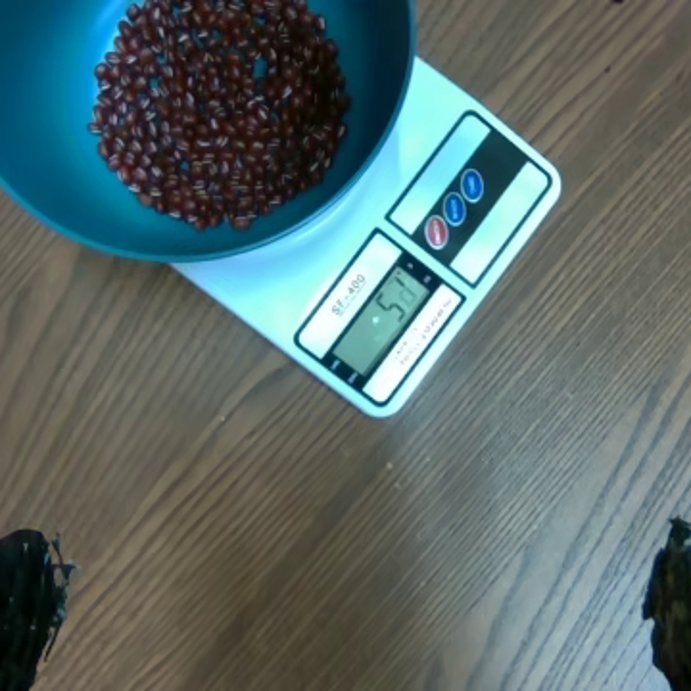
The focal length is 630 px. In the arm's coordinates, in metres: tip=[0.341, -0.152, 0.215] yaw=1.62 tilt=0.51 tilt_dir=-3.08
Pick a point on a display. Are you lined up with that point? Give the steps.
Display: pixel (400, 298)
Where the gripper would land: (360, 437)
Gap right in the picture ≈ 0.018 m
Gap up in the picture ≈ 0.068 m
Picture right, in the arm's axes = (cos(yaw), sin(yaw)) = (cos(1.62), sin(1.62)) = (-0.049, 0.999)
Picture up, in the arm's axes = (-sin(yaw), cos(yaw)) = (-0.999, -0.049)
Move = gap right × picture right + gap up × picture up = 0.018 × (-0.049, 0.999) + 0.068 × (-0.999, -0.049) = (-0.069, 0.015) m
New position = tip + move = (0.341, -0.152) + (-0.069, 0.015) = (0.272, -0.137) m
Length of the move = √((-0.069)² + 0.015²) = 0.071 m
Lined up (within 0.02 m)? 0.071 ≥ 0.02, so no
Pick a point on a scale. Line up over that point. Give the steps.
Scale: pixel (361, 294)
Where the gripper would land: (360, 437)
Gap right in the picture ≈ 0.000 m
Gap up in the picture ≈ 0.070 m
Picture right, in the arm's axes = (cos(yaw), sin(yaw)) = (cos(1.62), sin(1.62)) = (-0.049, 0.999)
Picture up, in the arm's axes = (-sin(yaw), cos(yaw)) = (-0.999, -0.049)
Move = gap right × picture right + gap up × picture up = 0.000 × (-0.049, 0.999) + 0.070 × (-0.999, -0.049) = (-0.070, -0.003) m
New position = tip + move = (0.341, -0.152) + (-0.070, -0.003) = (0.271, -0.155) m
Length of the move = √((-0.070)² + (-0.003)²) = 0.070 m
Lined up to begin with (within 0.02 m)? 0.070 ≥ 0.02, so no
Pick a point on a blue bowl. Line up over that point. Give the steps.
Blue bowl: pixel (23, 47)
Where the gripper would land: (360, 437)
Gap right in the picture ≈ -0.139 m
Gap up in the picture ≈ 0.163 m
Picture right, in the arm's axes = (cos(yaw), sin(yaw)) = (cos(1.62), sin(1.62)) = (-0.049, 0.999)
Picture up, in the arm's axes = (-sin(yaw), cos(yaw)) = (-0.999, -0.049)
Move = gap right × picture right + gap up × picture up = -0.139 × (-0.049, 0.999) + 0.163 × (-0.999, -0.049) = (-0.156, -0.147) m
New position = tip + move = (0.341, -0.152) + (-0.156, -0.147) = (0.185, -0.299) m
Length of the move = √((-0.156)² + (-0.147)²) = 0.214 m
Lined up to begin with (within 0.02 m)? 0.214 ≥ 0.02, so no
